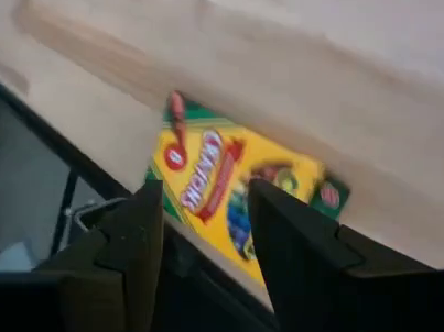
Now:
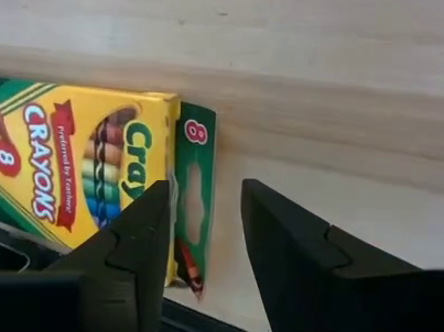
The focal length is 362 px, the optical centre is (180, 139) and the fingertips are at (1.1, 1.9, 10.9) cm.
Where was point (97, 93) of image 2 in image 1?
[267, 143]
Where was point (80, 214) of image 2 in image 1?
[219, 216]
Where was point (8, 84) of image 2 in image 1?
[200, 110]
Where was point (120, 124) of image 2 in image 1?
[276, 168]
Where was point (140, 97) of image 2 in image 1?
[299, 156]
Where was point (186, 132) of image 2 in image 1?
[322, 192]
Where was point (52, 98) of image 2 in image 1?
[231, 132]
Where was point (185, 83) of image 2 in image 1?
[336, 161]
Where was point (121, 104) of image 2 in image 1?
[283, 156]
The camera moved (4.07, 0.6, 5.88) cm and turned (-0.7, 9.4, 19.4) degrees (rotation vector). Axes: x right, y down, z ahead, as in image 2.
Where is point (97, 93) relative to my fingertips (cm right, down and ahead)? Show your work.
Match in image 1: (267, 143)
Lens distortion: small
With the camera's turn undone = (267, 143) rotated by (0.7, -9.4, -19.4) degrees = (203, 120)
Disparity in x = 203 - 97 = 106 px
Pixels from centre = 203 - 180 = 23 px
Depth = (focal length * move right - pixels from centre * move ahead) / disparity = (362 * 4.07 - 23 * 5.88) / 106 = (1473.34 - 135.24) / 106 = 1338.1 / 106 = 12.6 cm
Right of the camera = (x - centre x) * depth / focal length = (97 - 180) * 12.6 / 362 = -2.9 cm
Down from the camera = (y - centre y) * depth / focal length = (93 - 139) * 12.6 / 362 = -1.6 cm
Offset = (right, down, depth) - fingertips = (-2.9, -1.6, 12.6) - (1.1, 1.9, 10.9) = (-4.0, -3.5, 1.7) cm
Between the fingers? no
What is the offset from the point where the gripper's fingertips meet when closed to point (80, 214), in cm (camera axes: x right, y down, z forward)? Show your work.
Match in image 1: (219, 216)
Lens distortion: small
With the camera's turn undone = (219, 216) rotated by (0.7, -9.4, -19.4) degrees = (183, 204)
Disparity in x = 183 - 80 = 103 px
Pixels from centre = 183 - 180 = 3 px
Depth = (focal length * move right - pixels from centre * move ahead) / disparity = (362 * 4.07 - 3 * 5.88) / 103 = (1473.34 - 17.64) / 103 = 1455.7 / 103 = 14.1 cm
Right of the camera = (x - centre x) * depth / focal length = (80 - 180) * 14.1 / 362 = -3.9 cm
Down from the camera = (y - centre y) * depth / focal length = (214 - 139) * 14.1 / 362 = 2.9 cm
Offset = (right, down, depth) - fingertips = (-3.9, 2.9, 14.1) - (1.1, 1.9, 10.9) = (-5.0, 1.0, 3.2) cm
Between the fingers? no
